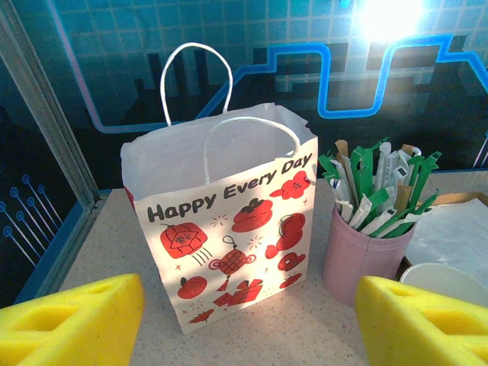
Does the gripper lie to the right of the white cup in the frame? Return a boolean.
False
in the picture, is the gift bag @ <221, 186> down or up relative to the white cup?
Up.
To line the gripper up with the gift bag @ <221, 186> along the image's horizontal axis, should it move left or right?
Left.
